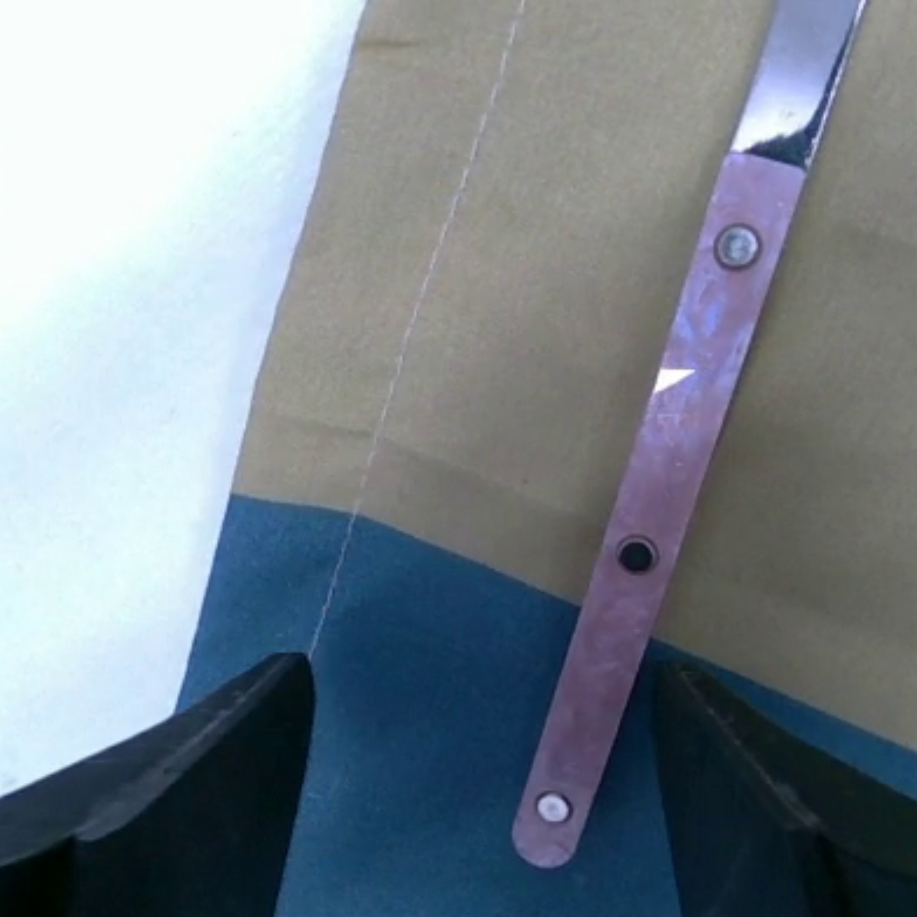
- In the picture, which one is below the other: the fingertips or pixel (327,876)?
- pixel (327,876)
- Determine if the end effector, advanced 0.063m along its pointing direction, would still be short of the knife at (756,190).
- nope
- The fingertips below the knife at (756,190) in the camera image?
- yep
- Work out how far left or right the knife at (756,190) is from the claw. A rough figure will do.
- right 0.04m
